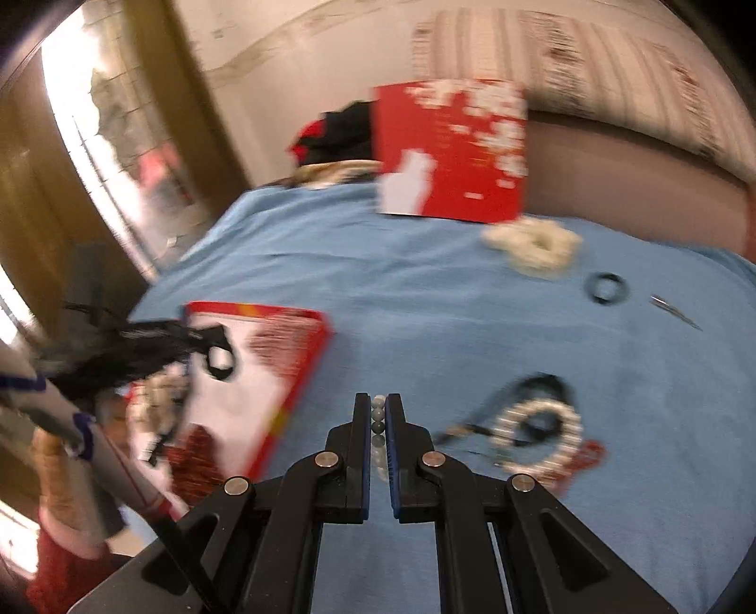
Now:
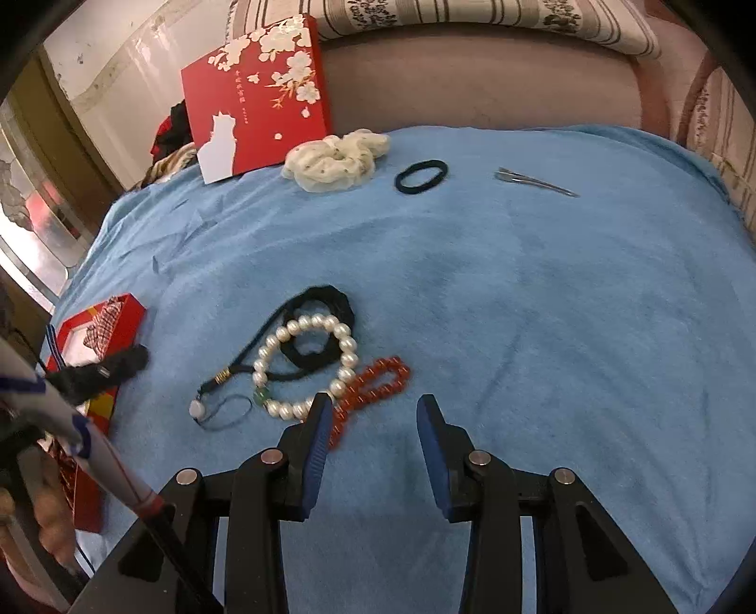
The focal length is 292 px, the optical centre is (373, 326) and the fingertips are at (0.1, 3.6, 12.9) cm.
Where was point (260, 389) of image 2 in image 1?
[499, 451]
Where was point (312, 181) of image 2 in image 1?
[521, 263]
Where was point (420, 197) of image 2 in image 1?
[608, 309]
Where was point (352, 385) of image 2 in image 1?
[570, 457]
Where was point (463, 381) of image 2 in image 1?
[636, 467]
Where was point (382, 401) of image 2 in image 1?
[586, 470]
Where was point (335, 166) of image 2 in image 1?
[544, 255]
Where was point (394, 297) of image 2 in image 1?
[597, 396]
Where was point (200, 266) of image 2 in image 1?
[404, 310]
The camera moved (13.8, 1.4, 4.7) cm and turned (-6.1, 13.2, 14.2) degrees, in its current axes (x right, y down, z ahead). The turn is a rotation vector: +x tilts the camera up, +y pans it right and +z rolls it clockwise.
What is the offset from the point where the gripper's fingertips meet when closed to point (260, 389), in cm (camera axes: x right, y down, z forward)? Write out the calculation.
Match in image 1: (499, 451)
Lens distortion: too large to triangulate
Estimated depth ≈ 17.3 cm
Right of the camera ≈ -7.2 cm
Down from the camera ≈ 4.1 cm
Offset = (right, down, depth) − fingertips = (-7.2, 4.1, 17.3) − (0.1, 3.6, 12.9) = (-7.3, 0.5, 4.4) cm
If I closed now, would that point be between the fingertips? no
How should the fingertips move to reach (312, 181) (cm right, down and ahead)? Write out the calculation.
Match in image 1: (521, 263)
Lens distortion: too large to triangulate
Estimated depth ≈ 27.6 cm
Right of the camera ≈ -6.4 cm
Down from the camera ≈ -15.3 cm
Offset = (right, down, depth) − fingertips = (-6.4, -15.3, 27.6) − (0.1, 3.6, 12.9) = (-6.5, -18.9, 14.7) cm
If I closed now, would that point be between the fingertips? no
